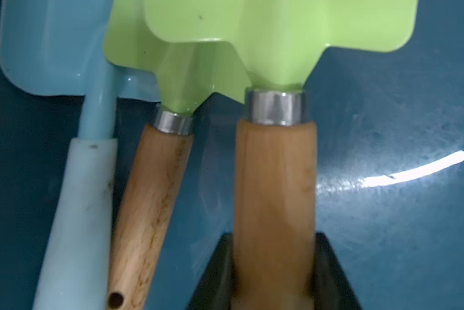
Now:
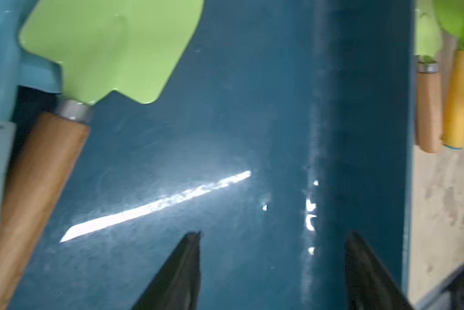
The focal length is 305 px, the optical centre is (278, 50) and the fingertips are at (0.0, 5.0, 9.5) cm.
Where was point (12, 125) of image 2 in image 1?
[111, 142]
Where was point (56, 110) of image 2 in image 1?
[154, 121]
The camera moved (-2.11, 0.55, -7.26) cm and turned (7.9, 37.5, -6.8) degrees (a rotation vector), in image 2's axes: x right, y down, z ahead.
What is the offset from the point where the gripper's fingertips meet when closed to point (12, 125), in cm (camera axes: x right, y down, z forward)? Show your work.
Match in image 1: (111, 142)
Lens distortion: small
Corrected for the turn = (111, 142) rotated by (-7.9, -37.5, 6.8) degrees = (-518, 277)
Parallax in x = -518 − 12 = -530 px
Pixels from centre = -518 − 278 = -796 px
Depth = (focal length × move right − pixels from centre × move ahead) ÷ parallax = (305 × (-2.11) − (-796) × (-7.26)) ÷ (-530) = (-643.55 − 5778.96) ÷ (-530) = -6422.51 ÷ (-530) = 12.1 cm
Right of the camera ≈ -10.6 cm
Down from the camera ≈ 2.8 cm
Offset = (right, down, depth) − fingertips = (-10.6, 2.8, 12.1) − (0.0, 5.0, 9.5) = (-10.6, -2.2, 2.6) cm
Between the fingers? no
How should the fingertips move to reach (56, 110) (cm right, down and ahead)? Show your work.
Match in image 1: (154, 121)
Lens distortion: small
Corrected for the turn = (154, 121) rotated by (-7.9, -37.5, 6.8) degrees = (-297, 206)
Parallax in x = -297 − 56 = -353 px
Pixels from centre = -297 − 278 = -575 px
Depth = (focal length × move right − pixels from centre × move ahead) ÷ parallax = (305 × (-2.11) − (-575) × (-7.26)) ÷ (-353) = (-643.55 − 4174.5) ÷ (-353) = -4818.05 ÷ (-353) = 13.6 cm
Right of the camera ≈ -9.9 cm
Down from the camera ≈ 2.5 cm
Offset = (right, down, depth) − fingertips = (-9.9, 2.5, 13.6) − (0.0, 5.0, 9.5) = (-9.9, -2.5, 4.1) cm
Between the fingers? no
